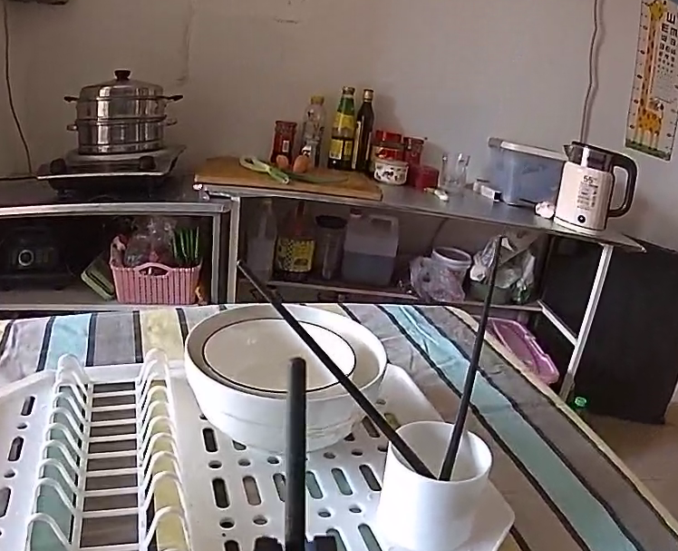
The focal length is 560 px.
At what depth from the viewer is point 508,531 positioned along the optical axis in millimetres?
335

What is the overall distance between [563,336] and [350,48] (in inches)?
42.44

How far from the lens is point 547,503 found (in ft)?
1.310

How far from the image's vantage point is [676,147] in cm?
180.7

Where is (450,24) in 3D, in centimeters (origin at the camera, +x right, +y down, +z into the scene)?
(35.1, -80.3, 160.8)

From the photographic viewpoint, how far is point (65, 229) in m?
1.360

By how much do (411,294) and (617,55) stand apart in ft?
3.753

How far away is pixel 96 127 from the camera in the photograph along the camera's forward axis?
1.284m

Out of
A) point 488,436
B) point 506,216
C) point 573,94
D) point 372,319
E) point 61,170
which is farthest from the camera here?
point 573,94

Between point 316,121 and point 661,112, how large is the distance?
4.118 feet

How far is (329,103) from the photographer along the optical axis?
164.9 centimetres

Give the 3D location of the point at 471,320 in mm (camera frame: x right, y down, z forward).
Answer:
(177, 56, 731)

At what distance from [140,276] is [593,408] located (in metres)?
1.624

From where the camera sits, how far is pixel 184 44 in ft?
5.053

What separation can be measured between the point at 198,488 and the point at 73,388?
0.541 feet

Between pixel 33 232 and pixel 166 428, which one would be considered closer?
pixel 166 428

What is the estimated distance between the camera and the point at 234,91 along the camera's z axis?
5.270 feet

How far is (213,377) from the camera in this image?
377mm

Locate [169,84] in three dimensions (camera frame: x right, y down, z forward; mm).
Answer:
(-487, -597, 1573)

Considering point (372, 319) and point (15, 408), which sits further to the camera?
point (372, 319)

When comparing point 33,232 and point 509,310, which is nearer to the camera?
point 33,232

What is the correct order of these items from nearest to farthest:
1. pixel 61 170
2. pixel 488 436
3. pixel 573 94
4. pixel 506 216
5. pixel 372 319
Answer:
pixel 488 436 < pixel 372 319 < pixel 61 170 < pixel 506 216 < pixel 573 94

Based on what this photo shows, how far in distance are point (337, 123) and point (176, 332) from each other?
1178 mm
